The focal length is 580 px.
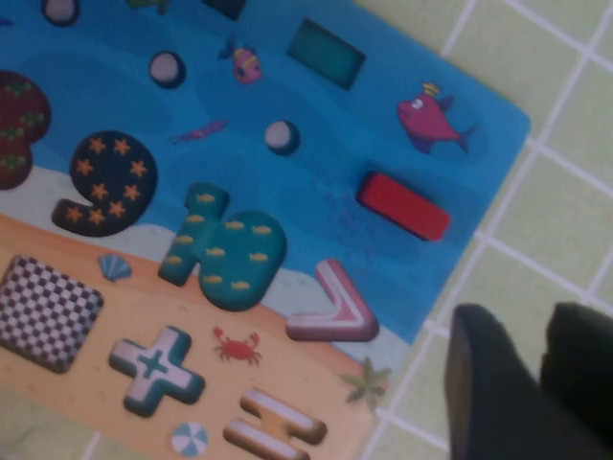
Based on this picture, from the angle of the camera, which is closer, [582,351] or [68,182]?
[582,351]

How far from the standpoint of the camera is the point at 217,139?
0.217 m

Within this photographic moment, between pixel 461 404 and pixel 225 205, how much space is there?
0.139m

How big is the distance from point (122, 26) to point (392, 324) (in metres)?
0.151

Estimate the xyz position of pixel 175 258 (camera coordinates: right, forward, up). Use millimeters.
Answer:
(-47, 221, -8)

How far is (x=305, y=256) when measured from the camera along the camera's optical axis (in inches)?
8.84

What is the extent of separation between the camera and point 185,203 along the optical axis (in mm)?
219

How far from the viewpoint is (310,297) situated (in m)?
0.227

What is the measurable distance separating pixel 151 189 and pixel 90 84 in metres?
0.043

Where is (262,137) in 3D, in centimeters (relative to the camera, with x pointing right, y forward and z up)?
(-1.4, 21.9, 3.8)

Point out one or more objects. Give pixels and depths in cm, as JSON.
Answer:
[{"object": "board", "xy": [316, 192], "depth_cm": 22.2}]

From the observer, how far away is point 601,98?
0.230 metres

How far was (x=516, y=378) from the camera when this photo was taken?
8.4cm

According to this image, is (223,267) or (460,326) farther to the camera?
(223,267)

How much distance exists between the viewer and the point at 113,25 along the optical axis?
0.210 meters

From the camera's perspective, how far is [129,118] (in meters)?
0.214

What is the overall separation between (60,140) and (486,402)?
18.5 cm
